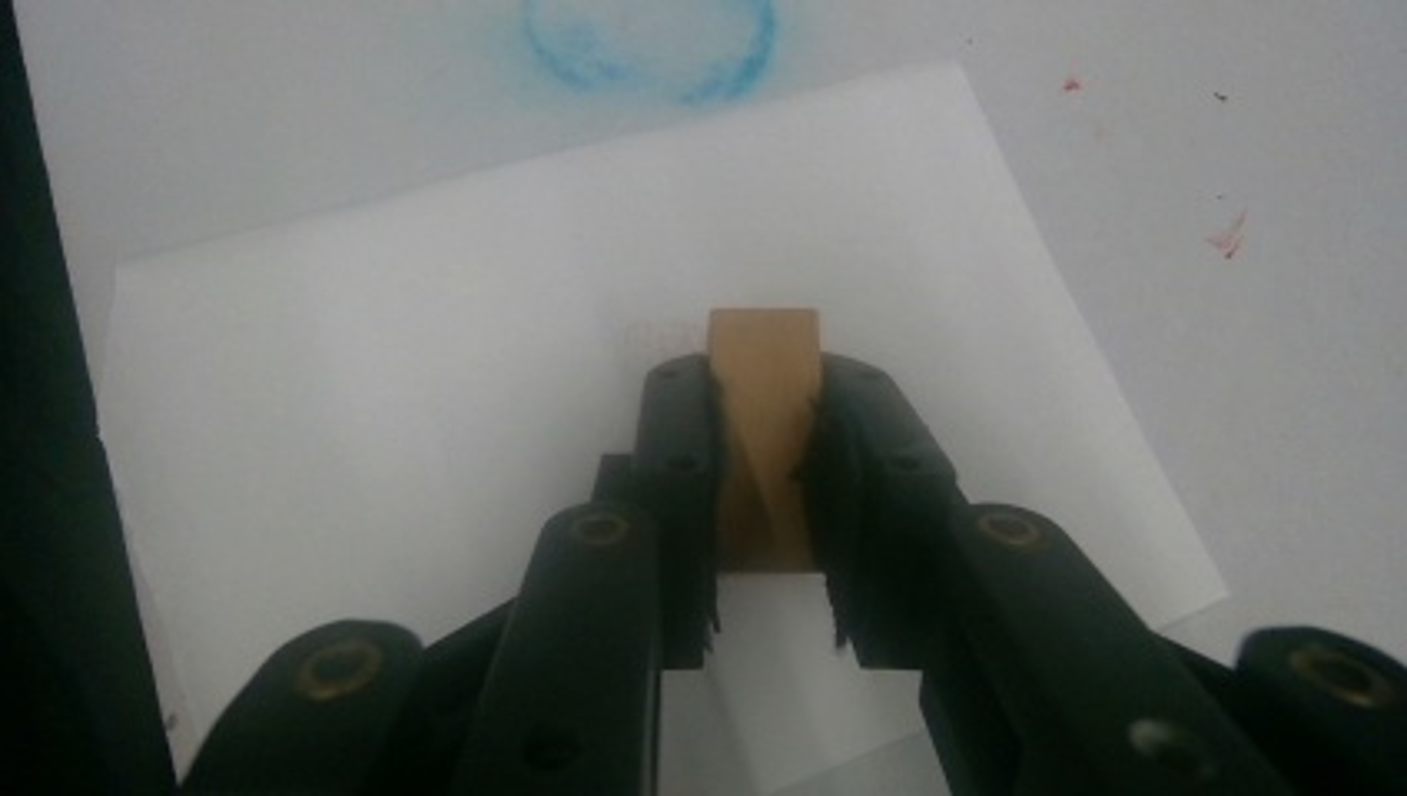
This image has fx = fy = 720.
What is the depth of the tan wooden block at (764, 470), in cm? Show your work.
Actual span ≈ 3.4 cm
Edges: (764, 310), (764, 572)
Apparent span = 572 - 310 = 262 px
Depth = focal length * actual span / apparent span = 720 * 3.4 / 262 = 9.3 cm
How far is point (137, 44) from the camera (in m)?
0.123
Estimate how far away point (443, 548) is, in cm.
10.7
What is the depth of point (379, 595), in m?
0.105
